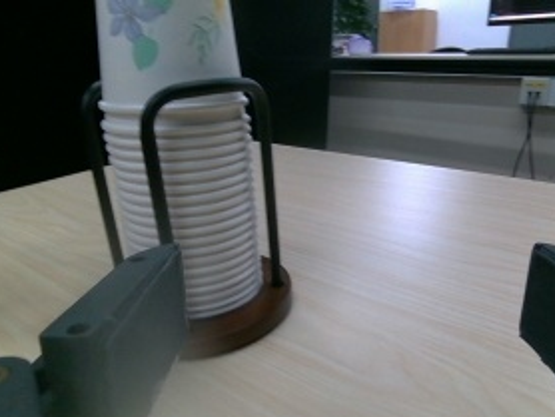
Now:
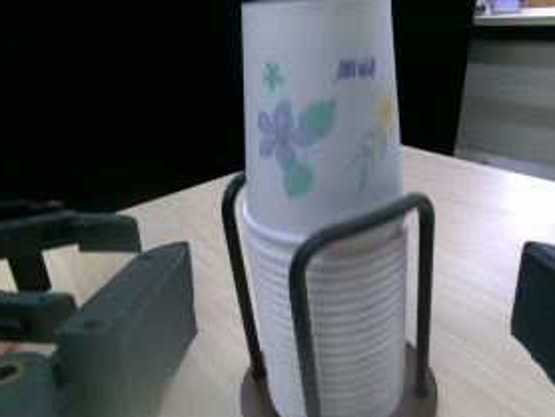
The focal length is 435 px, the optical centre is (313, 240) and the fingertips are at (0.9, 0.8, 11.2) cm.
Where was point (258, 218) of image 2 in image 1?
[111, 98]
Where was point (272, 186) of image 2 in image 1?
[123, 62]
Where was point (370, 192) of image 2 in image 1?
[208, 68]
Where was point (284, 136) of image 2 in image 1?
[131, 13]
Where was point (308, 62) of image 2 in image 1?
out of view
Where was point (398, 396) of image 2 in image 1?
[255, 282]
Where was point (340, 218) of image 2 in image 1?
[183, 81]
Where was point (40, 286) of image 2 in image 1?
out of view
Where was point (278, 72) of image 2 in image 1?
out of view
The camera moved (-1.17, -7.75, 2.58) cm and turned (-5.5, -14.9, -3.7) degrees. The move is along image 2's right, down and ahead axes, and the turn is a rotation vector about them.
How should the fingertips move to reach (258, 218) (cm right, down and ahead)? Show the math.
Match in image 1: (111, 98)
Lens distortion: small
Without the rotation = (111, 98) rotated by (5.5, 14.9, 3.7) degrees = (242, 55)
Shift in y = 55 - 218 = -163 px
Pixels from centre = 55 - 240 = -185 px
Depth = (focal length · move down - pixels from centre · move ahead) / shift = (435 · (-7.75) - (-185) · 2.58) / (-163) = (-3371.25 - (-477.3)) / (-163) = -2893.95 / (-163) = 17.8 cm
Right of the camera = (x - centre x) · depth / focal length = (258 - 313) · 17.8 / 435 = -2.3 cm
Down from the camera = (y - centre y) · depth / focal length = (218 - 240) · 17.8 / 435 = -0.9 cm
From the fingertips = (right, down, depth) - fingertips = (-2.3, -0.9, 17.8) - (0.9, 0.8, 11.2) = (-3.2, -1.7, 6.6) cm
Would the fingertips close on that exact spot? no
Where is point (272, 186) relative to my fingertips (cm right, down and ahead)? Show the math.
Match in image 1: (123, 62)
Lens distortion: small
Without the rotation = (123, 62) rotated by (5.5, 14.9, 3.7) degrees = (254, 18)
Shift in y = 18 - 186 = -168 px
Pixels from centre = 18 - 240 = -222 px
Depth = (focal length · move down - pixels from centre · move ahead) / shift = (435 · (-7.75) - (-222) · 2.58) / (-168) = (-3371.25 - (-572.76)) / (-168) = -2798.49 / (-168) = 16.7 cm
Right of the camera = (x - centre x) · depth / focal length = (272 - 313) · 16.7 / 435 = -1.6 cm
Down from the camera = (y - centre y) · depth / focal length = (186 - 240) · 16.7 / 435 = -2.1 cm
From the fingertips = (right, down, depth) - fingertips = (-1.6, -2.1, 16.7) - (0.9, 0.8, 11.2) = (-2.5, -2.9, 5.5) cm
Would the fingertips close on that exact spot? no
